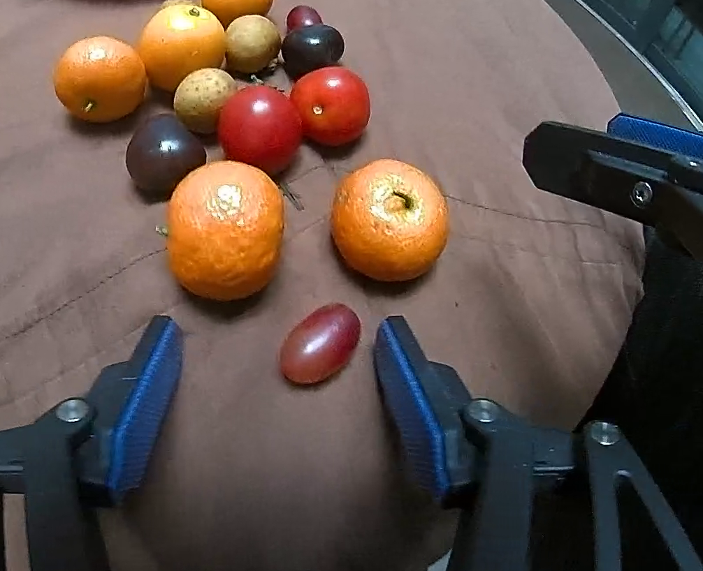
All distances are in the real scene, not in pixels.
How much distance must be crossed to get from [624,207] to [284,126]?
109 mm

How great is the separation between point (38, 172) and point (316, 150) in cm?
11.2

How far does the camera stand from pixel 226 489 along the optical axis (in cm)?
10.8

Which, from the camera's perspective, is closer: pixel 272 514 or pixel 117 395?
pixel 117 395

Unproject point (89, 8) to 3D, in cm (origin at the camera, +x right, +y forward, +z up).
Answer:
(-14.7, 17.6, 15.8)

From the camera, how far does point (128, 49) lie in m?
0.131

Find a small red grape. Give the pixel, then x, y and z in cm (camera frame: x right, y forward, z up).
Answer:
(319, 343), at (-0.9, 12.0, -1.6)

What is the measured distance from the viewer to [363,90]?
154 millimetres

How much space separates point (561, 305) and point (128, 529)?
0.169m

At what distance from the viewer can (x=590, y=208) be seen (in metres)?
0.193

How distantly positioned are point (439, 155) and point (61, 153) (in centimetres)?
15.9

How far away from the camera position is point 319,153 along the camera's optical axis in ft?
0.537

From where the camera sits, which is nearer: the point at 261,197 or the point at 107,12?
the point at 261,197

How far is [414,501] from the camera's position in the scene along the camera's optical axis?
11.9 centimetres

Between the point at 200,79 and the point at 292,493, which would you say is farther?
the point at 200,79

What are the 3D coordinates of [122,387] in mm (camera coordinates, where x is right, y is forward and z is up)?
(-49, 84, -24)

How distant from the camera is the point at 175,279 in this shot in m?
0.128

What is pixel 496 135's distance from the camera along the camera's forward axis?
0.198 m
